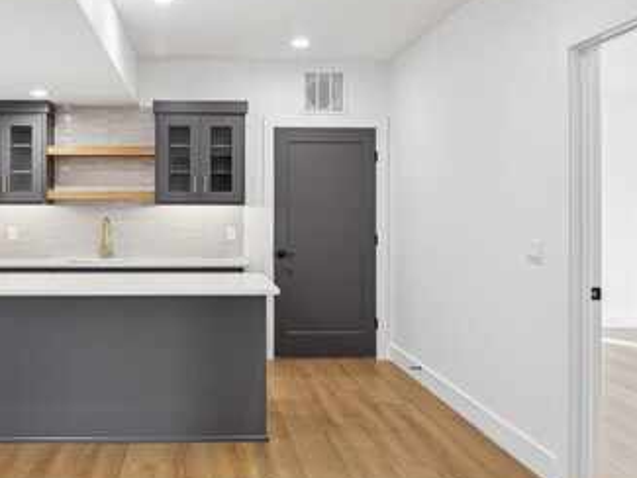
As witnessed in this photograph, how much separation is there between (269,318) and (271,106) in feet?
6.18

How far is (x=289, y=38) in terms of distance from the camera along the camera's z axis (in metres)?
5.04

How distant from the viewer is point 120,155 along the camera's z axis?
5413mm

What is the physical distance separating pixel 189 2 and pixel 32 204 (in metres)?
2.35

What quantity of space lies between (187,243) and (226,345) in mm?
2224

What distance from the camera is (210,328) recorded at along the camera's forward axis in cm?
367

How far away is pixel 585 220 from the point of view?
3.21 m

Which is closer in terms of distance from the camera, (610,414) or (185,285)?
(185,285)

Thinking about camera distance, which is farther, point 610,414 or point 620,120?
point 620,120

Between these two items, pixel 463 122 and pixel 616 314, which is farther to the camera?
pixel 616 314

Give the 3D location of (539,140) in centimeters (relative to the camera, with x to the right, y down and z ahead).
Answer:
(107, -49, 348)

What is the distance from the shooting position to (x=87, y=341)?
352 centimetres

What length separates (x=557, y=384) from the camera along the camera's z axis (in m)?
3.28

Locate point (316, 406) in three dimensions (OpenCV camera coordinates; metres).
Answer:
(-0.03, 1.13, 4.46)

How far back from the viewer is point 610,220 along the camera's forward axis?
8.14 metres

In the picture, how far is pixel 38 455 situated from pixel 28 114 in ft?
9.90

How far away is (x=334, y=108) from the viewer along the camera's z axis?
19.4 ft

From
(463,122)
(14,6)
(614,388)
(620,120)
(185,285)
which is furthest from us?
(620,120)

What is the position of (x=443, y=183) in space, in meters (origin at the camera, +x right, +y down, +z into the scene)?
(0.85, -0.39, 4.79)

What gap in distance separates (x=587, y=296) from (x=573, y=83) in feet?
3.19

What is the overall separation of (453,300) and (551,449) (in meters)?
1.38

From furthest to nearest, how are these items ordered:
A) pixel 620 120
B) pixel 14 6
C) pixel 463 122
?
pixel 620 120 > pixel 463 122 > pixel 14 6

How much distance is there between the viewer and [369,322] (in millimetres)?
5986
